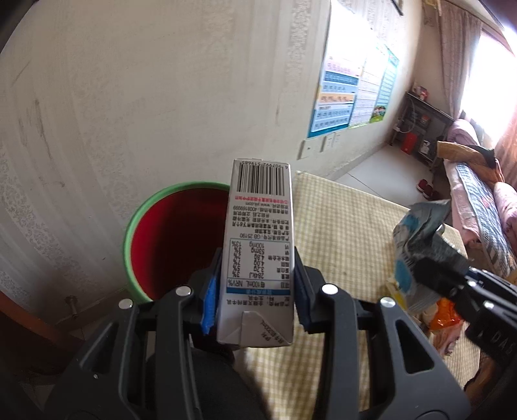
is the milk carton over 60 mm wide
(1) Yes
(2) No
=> 2
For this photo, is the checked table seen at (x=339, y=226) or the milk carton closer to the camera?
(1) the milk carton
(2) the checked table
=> 1
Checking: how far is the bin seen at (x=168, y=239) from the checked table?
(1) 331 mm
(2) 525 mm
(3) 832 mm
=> 1
